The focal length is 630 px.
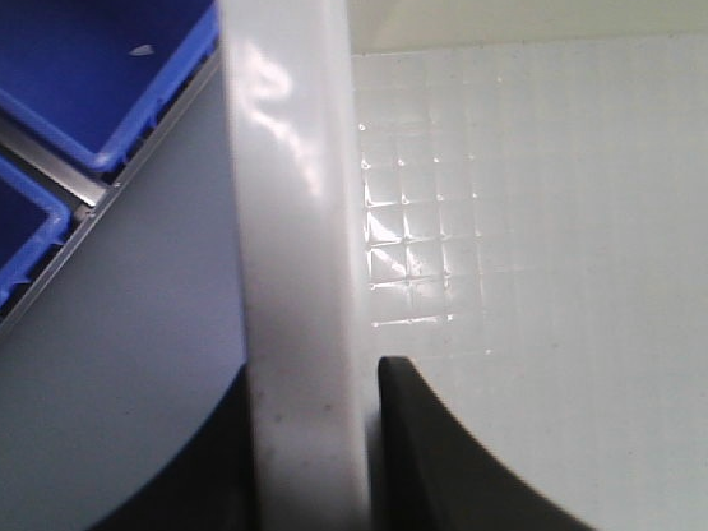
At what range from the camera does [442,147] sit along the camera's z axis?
309 millimetres

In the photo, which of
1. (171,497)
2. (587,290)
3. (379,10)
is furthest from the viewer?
(587,290)

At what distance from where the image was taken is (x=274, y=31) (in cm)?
7.7

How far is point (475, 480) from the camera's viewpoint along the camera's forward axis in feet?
0.26

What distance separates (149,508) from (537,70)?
1.021 ft

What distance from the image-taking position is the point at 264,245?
0.08 metres

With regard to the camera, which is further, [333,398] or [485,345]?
[485,345]

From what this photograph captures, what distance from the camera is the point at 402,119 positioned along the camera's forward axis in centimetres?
30.8

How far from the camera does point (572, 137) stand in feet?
1.06

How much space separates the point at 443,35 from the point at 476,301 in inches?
5.09

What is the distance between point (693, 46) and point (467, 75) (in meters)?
0.14

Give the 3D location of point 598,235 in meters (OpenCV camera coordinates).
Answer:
(0.124, -0.015, 0.326)

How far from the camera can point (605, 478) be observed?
1.029ft

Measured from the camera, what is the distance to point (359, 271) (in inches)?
3.22

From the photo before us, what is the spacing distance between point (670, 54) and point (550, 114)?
0.283 feet

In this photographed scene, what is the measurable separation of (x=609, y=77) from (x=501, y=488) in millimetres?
304

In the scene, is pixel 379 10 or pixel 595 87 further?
pixel 595 87

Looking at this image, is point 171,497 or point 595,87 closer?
point 171,497

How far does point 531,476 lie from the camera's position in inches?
12.21

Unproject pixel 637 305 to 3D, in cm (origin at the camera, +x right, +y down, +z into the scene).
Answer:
(14.4, 2.0, 32.9)

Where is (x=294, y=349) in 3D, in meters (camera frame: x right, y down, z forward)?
(-0.008, 0.011, 0.080)

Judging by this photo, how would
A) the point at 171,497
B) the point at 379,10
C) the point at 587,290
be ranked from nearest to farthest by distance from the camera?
1. the point at 171,497
2. the point at 379,10
3. the point at 587,290

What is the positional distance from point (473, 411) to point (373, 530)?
0.23 m
